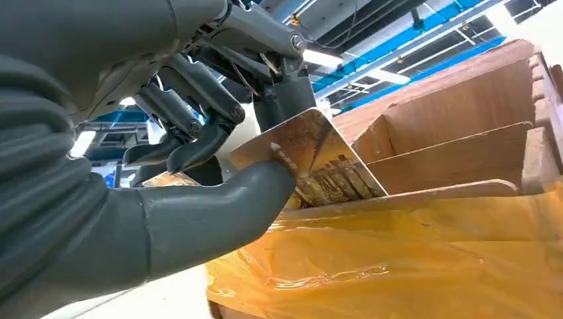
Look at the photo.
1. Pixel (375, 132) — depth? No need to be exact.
about 20 cm
